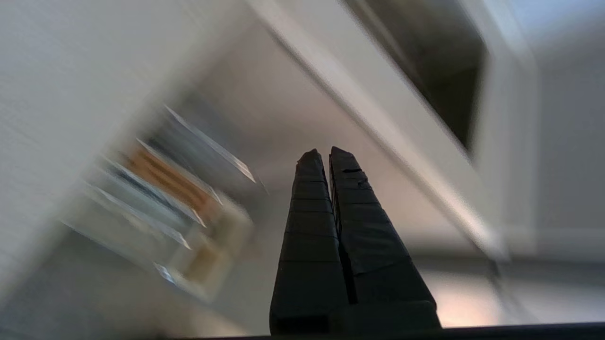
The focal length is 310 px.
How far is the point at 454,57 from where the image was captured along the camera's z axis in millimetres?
800

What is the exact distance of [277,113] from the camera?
0.590 m

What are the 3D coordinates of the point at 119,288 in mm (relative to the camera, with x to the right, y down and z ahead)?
(-547, 341, 917)

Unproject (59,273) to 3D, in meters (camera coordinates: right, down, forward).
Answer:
(-0.666, 0.272, 0.841)

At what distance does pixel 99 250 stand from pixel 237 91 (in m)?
0.682

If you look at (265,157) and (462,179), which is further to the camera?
(265,157)

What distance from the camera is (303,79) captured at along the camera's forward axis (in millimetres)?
477

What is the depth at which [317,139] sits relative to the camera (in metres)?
0.604

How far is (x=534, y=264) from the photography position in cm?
62.1

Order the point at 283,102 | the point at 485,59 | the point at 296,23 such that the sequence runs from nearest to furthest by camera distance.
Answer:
the point at 296,23
the point at 283,102
the point at 485,59

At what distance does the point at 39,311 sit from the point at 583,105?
1.418m

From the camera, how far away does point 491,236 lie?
0.613 meters

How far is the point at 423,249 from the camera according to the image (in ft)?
2.695

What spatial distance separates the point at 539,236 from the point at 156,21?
72.2cm

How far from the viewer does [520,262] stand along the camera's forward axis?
2.104 feet

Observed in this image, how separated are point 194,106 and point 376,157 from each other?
42.2cm

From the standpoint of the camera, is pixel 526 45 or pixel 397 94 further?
pixel 526 45

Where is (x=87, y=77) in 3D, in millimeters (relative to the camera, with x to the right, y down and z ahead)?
(-173, -78, 246)

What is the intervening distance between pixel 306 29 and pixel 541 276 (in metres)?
0.644

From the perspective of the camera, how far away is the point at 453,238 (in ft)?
2.322

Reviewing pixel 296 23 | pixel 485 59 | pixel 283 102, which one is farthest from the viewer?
pixel 485 59

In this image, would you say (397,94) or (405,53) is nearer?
(397,94)

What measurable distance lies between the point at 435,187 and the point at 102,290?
0.943m
